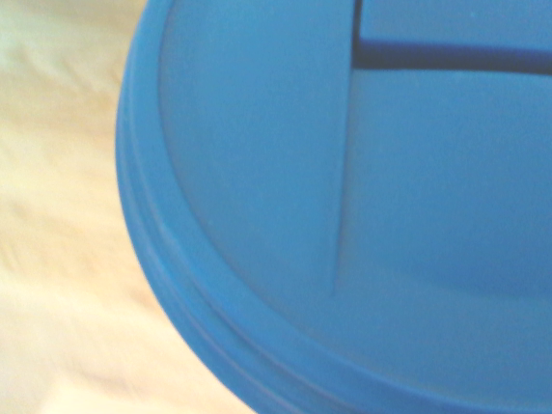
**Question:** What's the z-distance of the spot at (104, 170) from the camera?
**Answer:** 40.8 cm.

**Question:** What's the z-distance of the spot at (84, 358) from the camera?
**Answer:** 36.5 cm.

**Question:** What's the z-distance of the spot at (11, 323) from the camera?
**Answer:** 37.3 cm.

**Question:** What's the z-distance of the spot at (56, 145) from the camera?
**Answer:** 41.5 cm.

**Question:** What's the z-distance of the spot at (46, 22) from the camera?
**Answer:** 45.2 cm.

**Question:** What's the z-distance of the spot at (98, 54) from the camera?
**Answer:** 44.2 cm.

